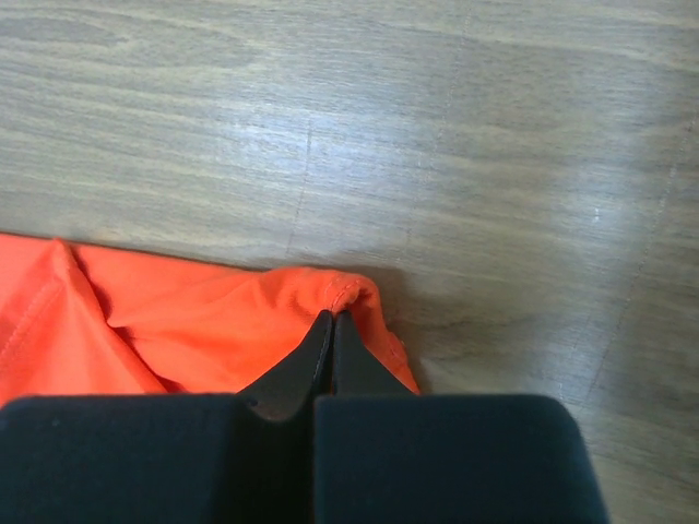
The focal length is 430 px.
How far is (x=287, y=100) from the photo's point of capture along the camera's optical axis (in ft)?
0.530

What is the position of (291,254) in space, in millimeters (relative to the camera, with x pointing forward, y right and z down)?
(175, -25, -4)

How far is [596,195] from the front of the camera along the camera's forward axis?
13.2 centimetres

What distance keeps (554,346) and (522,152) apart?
0.217 ft

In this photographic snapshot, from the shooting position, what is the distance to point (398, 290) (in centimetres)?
16.2

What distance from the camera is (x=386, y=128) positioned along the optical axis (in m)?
0.151

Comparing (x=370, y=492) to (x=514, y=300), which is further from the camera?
(x=514, y=300)

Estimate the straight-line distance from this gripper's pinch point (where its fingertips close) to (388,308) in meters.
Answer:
0.025

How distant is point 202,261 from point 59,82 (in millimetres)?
110

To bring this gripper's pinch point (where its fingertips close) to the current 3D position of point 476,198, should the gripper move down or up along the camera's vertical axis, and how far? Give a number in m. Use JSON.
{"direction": "up", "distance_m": 0.042}

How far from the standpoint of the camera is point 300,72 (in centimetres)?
15.7

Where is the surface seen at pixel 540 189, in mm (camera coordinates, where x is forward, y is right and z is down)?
(138, 60, -24)

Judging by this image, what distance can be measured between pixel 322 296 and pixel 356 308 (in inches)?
0.56

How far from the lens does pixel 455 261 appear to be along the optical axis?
0.152m

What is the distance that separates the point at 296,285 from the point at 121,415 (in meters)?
0.135

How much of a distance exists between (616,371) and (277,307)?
12.1 centimetres

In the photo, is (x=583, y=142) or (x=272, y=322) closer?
(x=583, y=142)

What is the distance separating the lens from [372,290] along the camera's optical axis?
156mm

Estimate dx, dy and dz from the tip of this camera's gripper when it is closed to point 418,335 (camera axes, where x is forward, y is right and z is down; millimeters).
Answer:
(14, 31, 7)

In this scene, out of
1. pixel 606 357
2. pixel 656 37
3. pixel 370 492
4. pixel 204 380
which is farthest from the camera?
pixel 204 380

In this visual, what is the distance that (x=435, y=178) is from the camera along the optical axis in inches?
5.85

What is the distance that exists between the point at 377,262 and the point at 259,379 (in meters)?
0.083

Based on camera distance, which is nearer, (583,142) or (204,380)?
(583,142)

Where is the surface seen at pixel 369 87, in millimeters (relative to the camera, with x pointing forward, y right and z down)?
(150, 6, -62)

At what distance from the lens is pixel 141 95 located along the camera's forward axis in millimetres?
185

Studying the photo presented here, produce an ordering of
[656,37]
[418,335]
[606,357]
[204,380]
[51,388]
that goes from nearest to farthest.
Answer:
[656,37] < [606,357] < [418,335] < [204,380] < [51,388]

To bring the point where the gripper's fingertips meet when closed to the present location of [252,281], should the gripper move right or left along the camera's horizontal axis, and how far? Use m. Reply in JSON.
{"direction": "left", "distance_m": 0.035}
